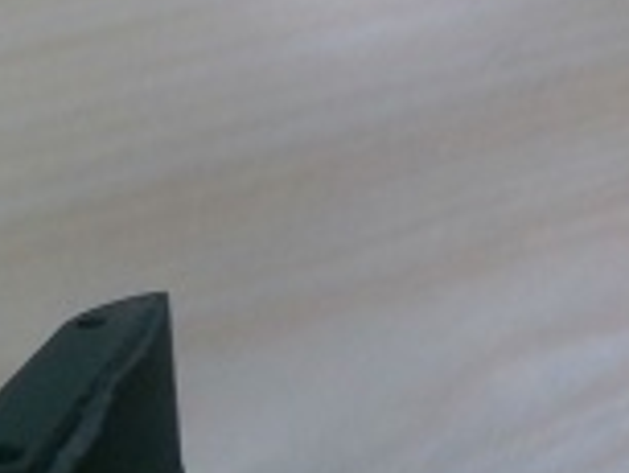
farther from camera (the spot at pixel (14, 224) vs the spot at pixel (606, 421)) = spot at pixel (14, 224)
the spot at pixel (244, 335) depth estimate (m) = 0.14
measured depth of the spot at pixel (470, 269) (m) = 0.15
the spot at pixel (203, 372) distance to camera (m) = 0.14
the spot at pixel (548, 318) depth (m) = 0.14
